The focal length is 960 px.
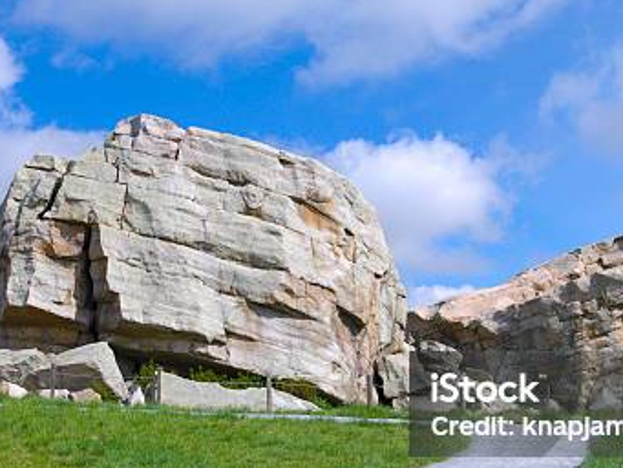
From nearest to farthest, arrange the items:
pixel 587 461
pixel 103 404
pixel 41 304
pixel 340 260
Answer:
pixel 587 461 → pixel 103 404 → pixel 41 304 → pixel 340 260

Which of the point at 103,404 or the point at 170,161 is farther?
the point at 170,161

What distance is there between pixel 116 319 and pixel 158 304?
6.96 ft

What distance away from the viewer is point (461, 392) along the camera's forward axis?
1395 inches

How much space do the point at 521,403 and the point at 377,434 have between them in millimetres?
17829

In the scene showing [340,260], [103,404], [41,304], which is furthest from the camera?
[340,260]

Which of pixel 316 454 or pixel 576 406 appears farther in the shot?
pixel 576 406

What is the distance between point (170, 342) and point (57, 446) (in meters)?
31.5

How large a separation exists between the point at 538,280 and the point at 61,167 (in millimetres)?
32200

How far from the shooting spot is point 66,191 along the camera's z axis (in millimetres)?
48090

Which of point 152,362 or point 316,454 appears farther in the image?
point 152,362

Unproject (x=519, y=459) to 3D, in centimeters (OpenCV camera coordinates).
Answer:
(397, 430, 1816)

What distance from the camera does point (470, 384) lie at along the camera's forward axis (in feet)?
113

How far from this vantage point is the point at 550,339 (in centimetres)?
5818

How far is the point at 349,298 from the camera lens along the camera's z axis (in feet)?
175

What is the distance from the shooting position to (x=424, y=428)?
2462 centimetres

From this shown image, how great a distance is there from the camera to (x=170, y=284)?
47.2 metres

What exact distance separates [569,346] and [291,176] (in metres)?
19.5

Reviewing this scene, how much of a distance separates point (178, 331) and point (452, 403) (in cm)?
1652

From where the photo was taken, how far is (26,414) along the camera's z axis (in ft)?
68.3

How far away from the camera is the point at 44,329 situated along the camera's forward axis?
47290 millimetres

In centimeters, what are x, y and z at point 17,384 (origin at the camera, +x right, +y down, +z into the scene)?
(-1147, 587, 3717)

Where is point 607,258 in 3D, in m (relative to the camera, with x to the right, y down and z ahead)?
(19.21, 1.61, 62.39)
